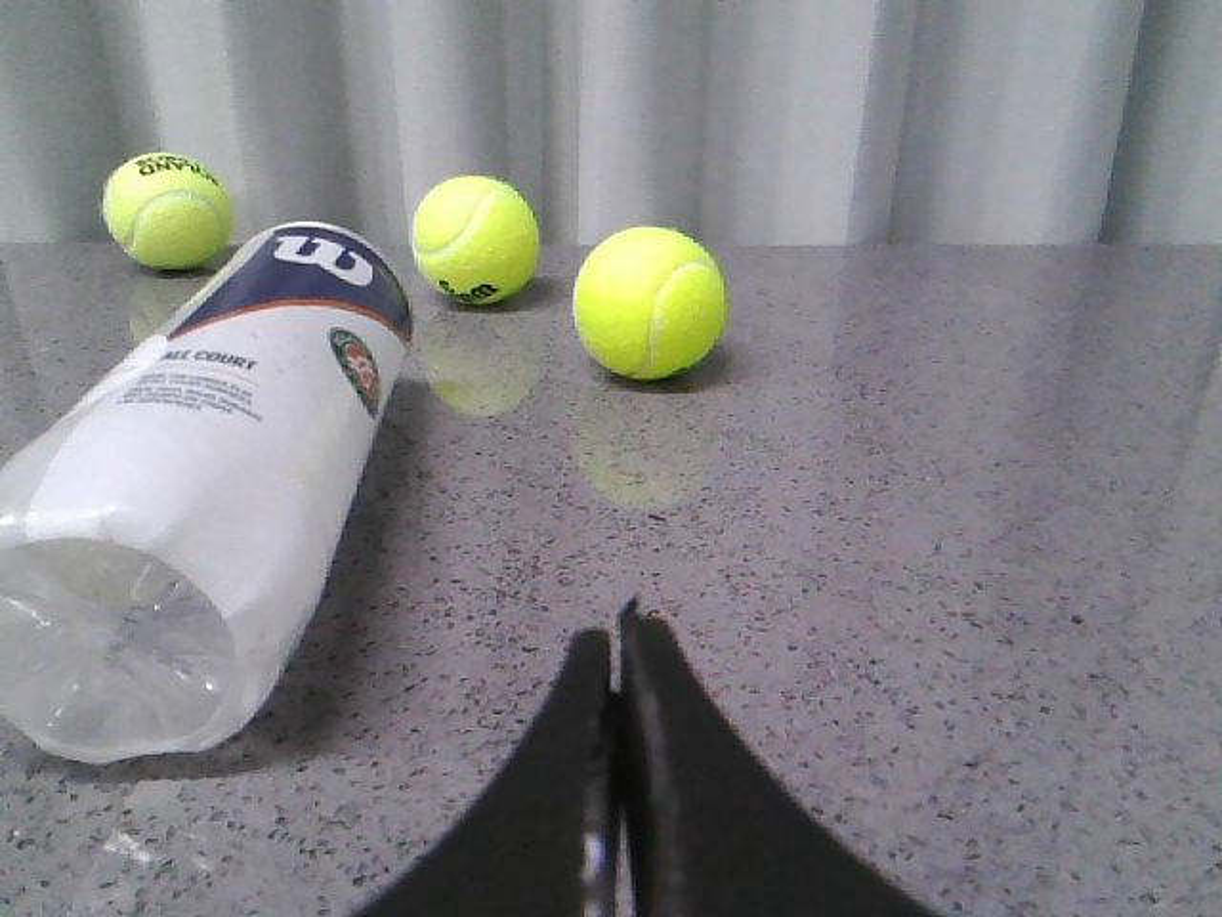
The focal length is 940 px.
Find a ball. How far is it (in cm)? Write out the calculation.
Location: (472, 224)
Edges: (413, 240), (539, 240)
Size in pixels = 539 - 413 = 126 px
True size: about 6.7 cm
Distance from the camera = focal length * true size / size in pixels = 940 * 6.7 / 126 = 50.0 cm
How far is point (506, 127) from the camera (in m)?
0.625
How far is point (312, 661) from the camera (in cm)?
24.6
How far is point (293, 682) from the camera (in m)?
0.239
